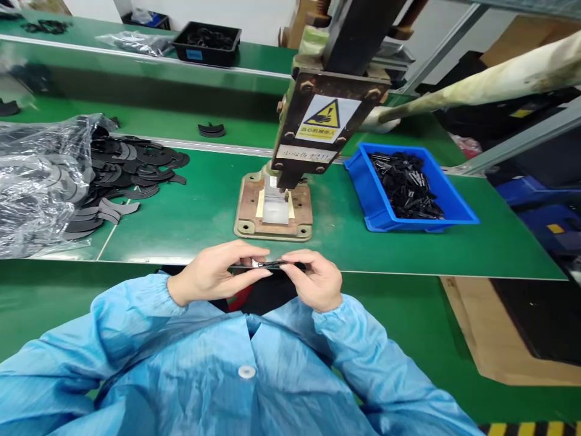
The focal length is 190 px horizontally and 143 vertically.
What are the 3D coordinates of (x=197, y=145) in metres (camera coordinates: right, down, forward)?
(-0.265, -0.275, 0.511)

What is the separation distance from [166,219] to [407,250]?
0.584m

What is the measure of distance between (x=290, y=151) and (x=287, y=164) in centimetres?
2.8

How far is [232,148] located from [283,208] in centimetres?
31.8

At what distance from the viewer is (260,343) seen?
270mm

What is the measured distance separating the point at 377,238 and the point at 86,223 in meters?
0.639

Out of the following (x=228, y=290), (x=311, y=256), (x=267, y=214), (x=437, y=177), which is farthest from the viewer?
(x=437, y=177)

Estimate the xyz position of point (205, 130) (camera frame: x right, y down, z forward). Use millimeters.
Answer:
(-260, -359, 554)

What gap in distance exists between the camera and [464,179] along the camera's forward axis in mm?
829

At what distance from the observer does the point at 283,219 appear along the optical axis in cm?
38.0

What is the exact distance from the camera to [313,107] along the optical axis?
18.4 cm

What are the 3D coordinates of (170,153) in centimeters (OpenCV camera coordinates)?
(-32.1, -23.1, 46.9)

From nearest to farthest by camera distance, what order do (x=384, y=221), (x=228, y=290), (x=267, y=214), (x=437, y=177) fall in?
1. (x=228, y=290)
2. (x=267, y=214)
3. (x=384, y=221)
4. (x=437, y=177)

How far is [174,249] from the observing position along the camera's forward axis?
1.128 feet

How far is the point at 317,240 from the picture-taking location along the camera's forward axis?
0.453m

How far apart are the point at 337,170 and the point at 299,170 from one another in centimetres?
35.2

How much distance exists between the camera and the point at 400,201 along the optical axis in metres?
0.571

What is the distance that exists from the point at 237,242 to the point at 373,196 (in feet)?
1.253

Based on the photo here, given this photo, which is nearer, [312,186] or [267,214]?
[267,214]

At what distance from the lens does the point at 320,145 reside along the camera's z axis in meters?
0.232

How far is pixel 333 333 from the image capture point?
0.315m

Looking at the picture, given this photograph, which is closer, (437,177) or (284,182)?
(284,182)

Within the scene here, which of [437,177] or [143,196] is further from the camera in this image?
[437,177]
